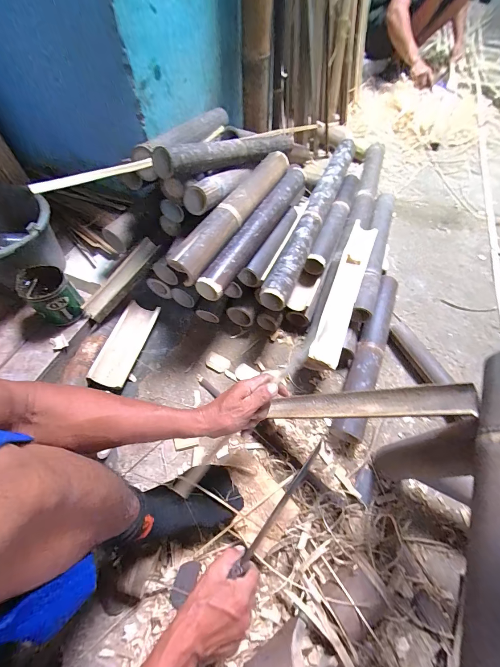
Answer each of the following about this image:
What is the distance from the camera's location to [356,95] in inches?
53.40

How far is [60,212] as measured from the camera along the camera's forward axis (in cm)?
82.0

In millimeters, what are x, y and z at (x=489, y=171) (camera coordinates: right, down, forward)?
(974, -658, 1121)

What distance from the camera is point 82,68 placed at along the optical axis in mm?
532

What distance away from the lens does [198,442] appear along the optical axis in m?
0.606

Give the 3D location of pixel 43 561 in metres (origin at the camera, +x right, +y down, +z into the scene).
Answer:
(-0.146, 0.161, 0.194)

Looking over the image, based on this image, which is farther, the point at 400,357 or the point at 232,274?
the point at 400,357

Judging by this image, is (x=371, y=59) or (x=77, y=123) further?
(x=371, y=59)

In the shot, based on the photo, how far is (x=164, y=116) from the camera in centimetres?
76.5

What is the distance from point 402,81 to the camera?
1.311 metres

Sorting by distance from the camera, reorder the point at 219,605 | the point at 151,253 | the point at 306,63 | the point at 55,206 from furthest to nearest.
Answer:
the point at 306,63 > the point at 55,206 > the point at 151,253 > the point at 219,605

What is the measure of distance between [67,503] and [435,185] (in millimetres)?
1449

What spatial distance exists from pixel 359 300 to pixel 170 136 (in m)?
0.589

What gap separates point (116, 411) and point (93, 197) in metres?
0.753

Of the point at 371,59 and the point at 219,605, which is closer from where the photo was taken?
the point at 219,605

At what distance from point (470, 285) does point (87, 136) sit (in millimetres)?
1189

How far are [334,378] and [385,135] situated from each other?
124.6 cm

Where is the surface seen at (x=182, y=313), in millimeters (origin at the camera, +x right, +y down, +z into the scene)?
(-189, -56, 774)

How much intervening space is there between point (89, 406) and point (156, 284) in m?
0.473

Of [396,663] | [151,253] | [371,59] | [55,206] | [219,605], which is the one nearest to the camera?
[219,605]

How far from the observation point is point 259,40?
0.820 meters

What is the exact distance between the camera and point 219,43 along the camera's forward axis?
782 millimetres

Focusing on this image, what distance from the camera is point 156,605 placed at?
0.470 m
